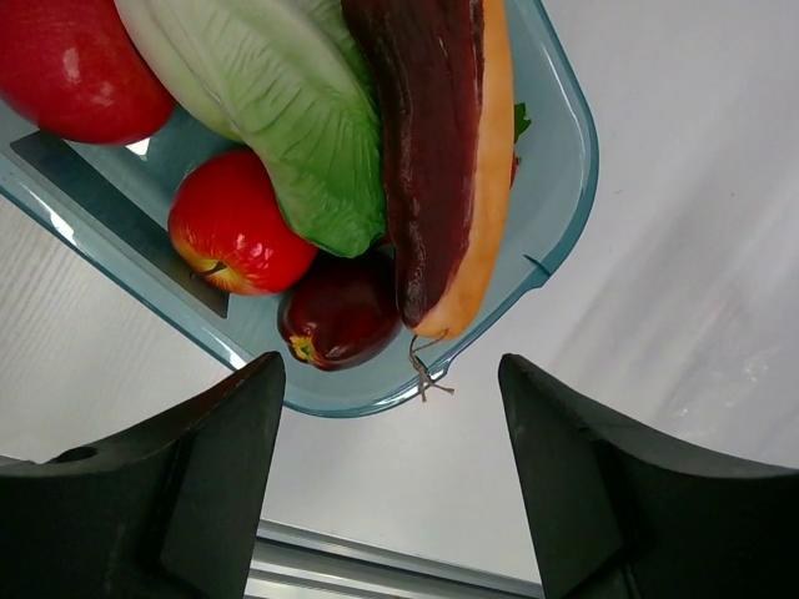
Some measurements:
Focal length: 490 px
(1) Find x, y, z, in meters, such that the food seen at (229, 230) is at the fingertip point plus (x, y, z) along the camera axes x right, y down, z forward.
Solution: (-0.083, -0.056, 0.090)
